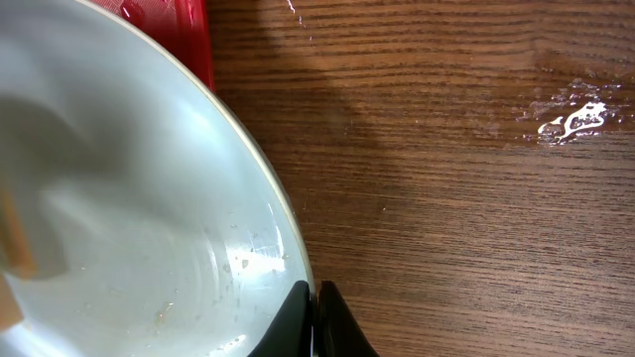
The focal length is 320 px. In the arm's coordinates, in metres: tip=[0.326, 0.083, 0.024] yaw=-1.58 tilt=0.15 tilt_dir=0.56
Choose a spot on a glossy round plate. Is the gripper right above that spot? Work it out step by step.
Glossy round plate: pixel (140, 182)
Going straight down, the gripper lands at: (321, 240)
Error right in the image ≈ -0.064 m
Error up in the image ≈ 0.026 m
Image right, in the arm's axes = (cos(yaw), sin(yaw)) = (cos(-1.58), sin(-1.58)) = (-0.009, -1.000)
Image up, in the arm's axes = (-sin(yaw), cos(yaw)) = (1.000, -0.009)
Move = error right × image right + error up × image up = -0.064 × (-0.009, -1.000) + 0.026 × (1.000, -0.009) = (0.027, 0.064) m
New position = tip + move = (0.326, 0.083) + (0.027, 0.064) = (0.353, 0.147) m
Length of the move = √(0.027² + 0.064²) = 0.069 m
Lined up (within 0.02 m)? 0.069 ≥ 0.02, so no
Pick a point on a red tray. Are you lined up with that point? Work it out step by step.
Red tray: pixel (171, 19)
Going straight down, the gripper lands at: (321, 240)
Error right in the image ≈ -0.052 m
Error up in the image ≈ 0.081 m
Image right, in the arm's axes = (cos(yaw), sin(yaw)) = (cos(-1.58), sin(-1.58)) = (-0.009, -1.000)
Image up, in the arm's axes = (-sin(yaw), cos(yaw)) = (1.000, -0.009)
Move = error right × image right + error up × image up = -0.052 × (-0.009, -1.000) + 0.081 × (1.000, -0.009) = (0.081, 0.051) m
New position = tip + move = (0.326, 0.083) + (0.081, 0.051) = (0.407, 0.134) m
Length of the move = √(0.081² + 0.051²) = 0.096 m
Lined up (within 0.02 m)? 0.096 ≥ 0.02, so no
